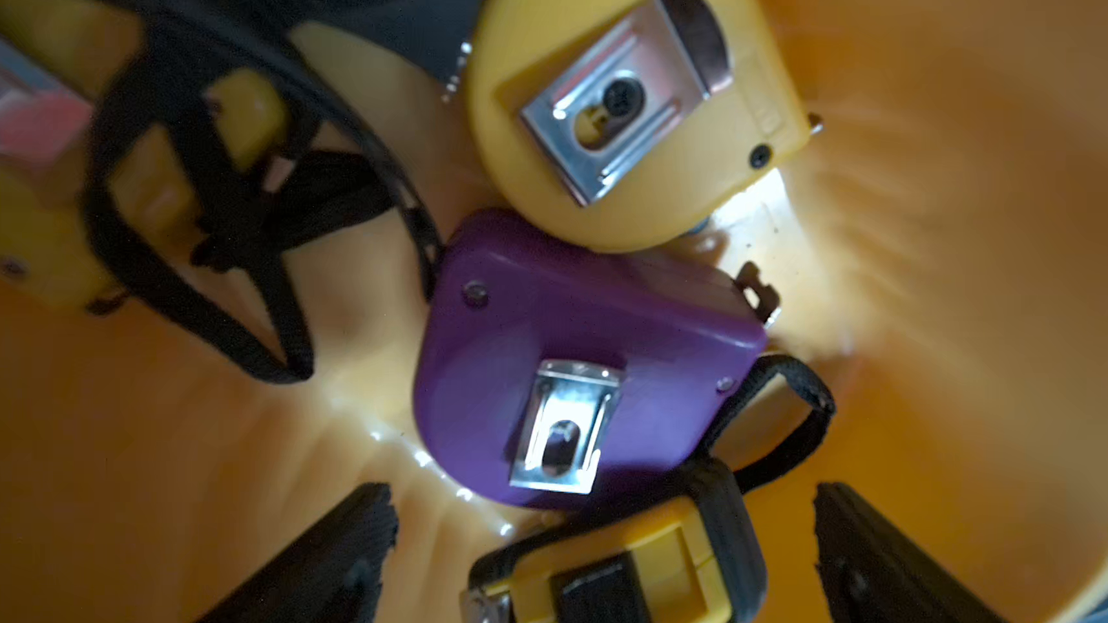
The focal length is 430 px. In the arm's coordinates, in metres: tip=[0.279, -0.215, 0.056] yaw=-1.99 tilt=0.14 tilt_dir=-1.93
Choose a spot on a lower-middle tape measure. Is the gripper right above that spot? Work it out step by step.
Lower-middle tape measure: at (609, 586)
Going straight down, the gripper lands at: (589, 476)
Offset right in the picture ≈ 0.002 m
Offset up in the picture ≈ -0.015 m
Picture right, in the arm's axes = (cos(yaw), sin(yaw)) = (cos(-1.99), sin(-1.99)) = (-0.407, -0.913)
Picture up, in the arm's axes = (-sin(yaw), cos(yaw)) = (0.913, -0.407)
Move = offset right * picture right + offset up * picture up = 0.002 * (-0.407, -0.913) + (-0.015) * (0.913, -0.407) = (-0.015, 0.004) m
New position = tip + move = (0.279, -0.215) + (-0.015, 0.004) = (0.264, -0.211) m
Distance to move = sqrt((-0.015)^2 + 0.004^2) = 0.016 m
Lined up (within 0.02 m)? 0.016 < 0.02, so yes
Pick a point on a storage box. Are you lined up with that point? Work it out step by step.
Storage box: at (976, 219)
Going straight down, the gripper lands at: (589, 476)
Offset right in the picture ≈ 0.069 m
Offset up in the picture ≈ 0.058 m
Picture right, in the arm's axes = (cos(yaw), sin(yaw)) = (cos(-1.99), sin(-1.99)) = (-0.407, -0.913)
Picture up, in the arm's axes = (-sin(yaw), cos(yaw)) = (0.913, -0.407)
Move = offset right * picture right + offset up * picture up = 0.069 * (-0.407, -0.913) + 0.058 * (0.913, -0.407) = (0.025, -0.087) m
New position = tip + move = (0.279, -0.215) + (0.025, -0.087) = (0.304, -0.302) m
Distance to move = sqrt(0.025^2 + (-0.087)^2) = 0.091 m
Lined up (within 0.02 m)? 0.091 >= 0.02, so no
